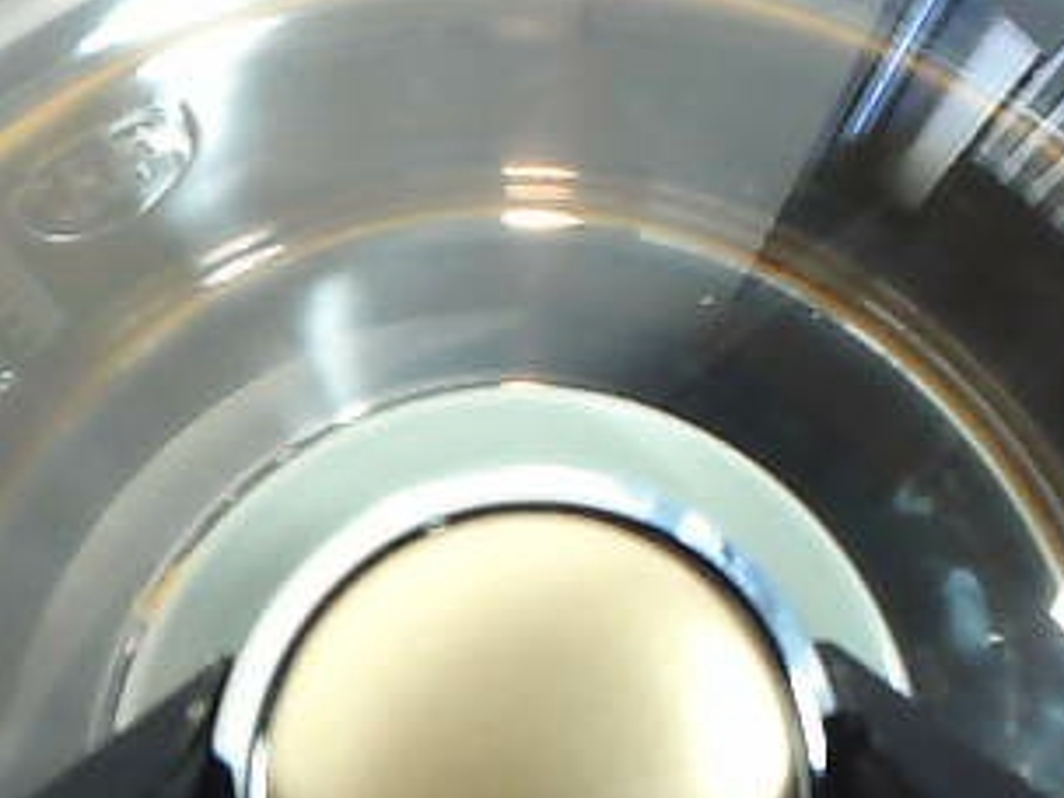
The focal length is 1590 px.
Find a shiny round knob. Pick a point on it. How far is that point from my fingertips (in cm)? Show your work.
Where the fingertips would meet: at (525, 707), depth ≈ 13.3 cm
Shiny round knob: at (537, 743), depth ≈ 9.6 cm
Forward = object depth − fingertip depth = 9.6 − 13.3 = -3.7 cm
Right of the fingertips ≈ 0.1 cm
Down from the fingertips ≈ -0.5 cm
Total distance = √(forward² + right² + down²) = √((-3.7)² + 0.1² + (-0.5)²) = 3.7 cm
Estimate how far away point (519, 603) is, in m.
0.098
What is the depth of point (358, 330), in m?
0.182
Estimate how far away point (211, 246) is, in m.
0.177
